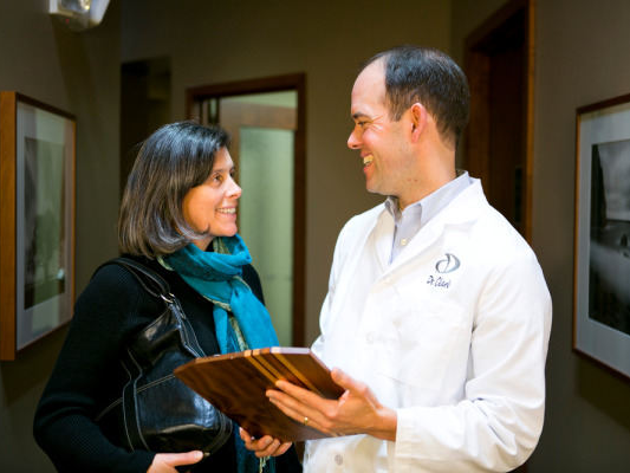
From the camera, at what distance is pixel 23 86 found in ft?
6.72

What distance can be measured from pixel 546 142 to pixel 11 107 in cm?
175

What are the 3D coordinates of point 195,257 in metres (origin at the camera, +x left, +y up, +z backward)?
(0.29, -0.05, -1.44)

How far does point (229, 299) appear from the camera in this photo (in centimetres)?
152

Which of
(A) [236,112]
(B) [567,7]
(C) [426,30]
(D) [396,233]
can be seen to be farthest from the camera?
(A) [236,112]

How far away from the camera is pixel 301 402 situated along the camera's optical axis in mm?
1035

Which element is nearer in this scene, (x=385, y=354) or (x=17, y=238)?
(x=385, y=354)

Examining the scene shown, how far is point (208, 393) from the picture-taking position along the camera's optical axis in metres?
1.09

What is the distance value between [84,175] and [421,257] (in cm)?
205

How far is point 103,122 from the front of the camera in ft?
9.93

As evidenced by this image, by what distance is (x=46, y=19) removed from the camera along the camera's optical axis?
2268 mm

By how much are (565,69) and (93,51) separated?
2.12 metres

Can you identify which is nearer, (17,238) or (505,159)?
(17,238)

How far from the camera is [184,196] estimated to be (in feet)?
4.81

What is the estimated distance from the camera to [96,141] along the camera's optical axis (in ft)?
9.66

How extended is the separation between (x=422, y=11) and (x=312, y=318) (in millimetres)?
1945

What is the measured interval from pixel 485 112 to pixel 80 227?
204cm

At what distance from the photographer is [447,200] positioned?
1350mm

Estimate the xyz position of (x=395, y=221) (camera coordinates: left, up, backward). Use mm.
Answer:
(-194, 36, -1438)

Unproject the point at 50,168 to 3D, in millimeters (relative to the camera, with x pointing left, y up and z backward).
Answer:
(1006, 258, -2263)

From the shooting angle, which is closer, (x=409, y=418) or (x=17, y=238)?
(x=409, y=418)

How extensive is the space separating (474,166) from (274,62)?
61.7 inches

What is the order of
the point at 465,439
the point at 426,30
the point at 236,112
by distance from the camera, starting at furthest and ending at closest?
1. the point at 236,112
2. the point at 426,30
3. the point at 465,439
